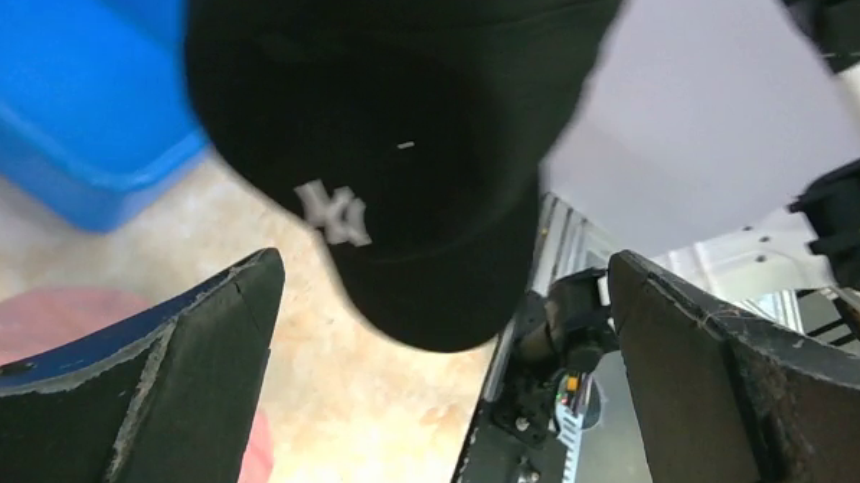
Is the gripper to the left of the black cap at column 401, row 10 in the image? no
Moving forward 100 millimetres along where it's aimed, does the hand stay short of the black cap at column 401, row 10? no
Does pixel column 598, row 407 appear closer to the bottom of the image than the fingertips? yes
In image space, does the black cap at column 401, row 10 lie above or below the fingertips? above
